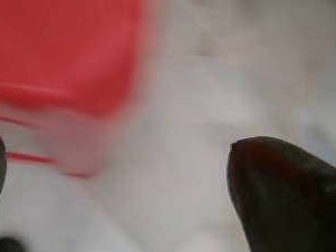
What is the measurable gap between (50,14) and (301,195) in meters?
0.15

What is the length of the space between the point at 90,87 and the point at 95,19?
1.40 inches

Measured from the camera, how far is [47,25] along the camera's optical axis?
19.5 cm

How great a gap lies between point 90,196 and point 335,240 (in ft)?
1.88

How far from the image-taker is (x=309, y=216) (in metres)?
0.07

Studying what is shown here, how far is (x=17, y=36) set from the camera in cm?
19.2

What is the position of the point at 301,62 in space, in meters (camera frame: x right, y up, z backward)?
(0.231, 0.115, -0.836)

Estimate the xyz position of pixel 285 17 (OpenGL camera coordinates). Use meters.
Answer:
(0.206, 0.197, -0.843)

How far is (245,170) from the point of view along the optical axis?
3.86 inches

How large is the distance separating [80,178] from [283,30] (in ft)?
1.51

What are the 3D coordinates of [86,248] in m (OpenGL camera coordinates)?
(-0.113, -0.169, -0.613)

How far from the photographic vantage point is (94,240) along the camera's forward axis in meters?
0.62

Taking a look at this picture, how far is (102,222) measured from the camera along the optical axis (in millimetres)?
620

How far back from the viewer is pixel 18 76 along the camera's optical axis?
0.19 meters

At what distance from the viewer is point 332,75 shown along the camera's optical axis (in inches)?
33.43

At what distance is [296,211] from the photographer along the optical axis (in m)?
0.08

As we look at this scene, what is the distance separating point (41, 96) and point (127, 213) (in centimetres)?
44.2
